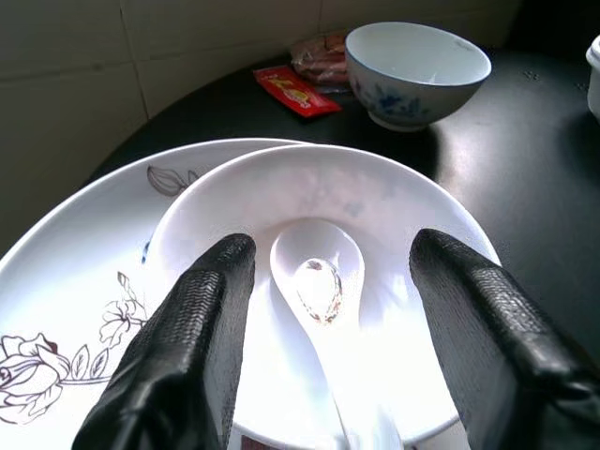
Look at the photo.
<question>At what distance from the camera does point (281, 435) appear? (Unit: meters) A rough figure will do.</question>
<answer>0.11</answer>
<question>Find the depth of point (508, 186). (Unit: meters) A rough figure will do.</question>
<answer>0.27</answer>
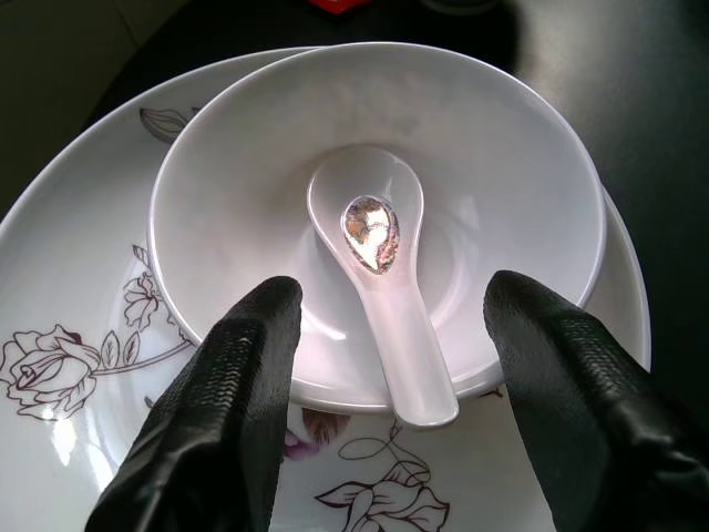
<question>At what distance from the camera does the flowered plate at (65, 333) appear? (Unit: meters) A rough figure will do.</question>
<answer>0.15</answer>
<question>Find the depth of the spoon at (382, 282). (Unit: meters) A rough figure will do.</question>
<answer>0.15</answer>
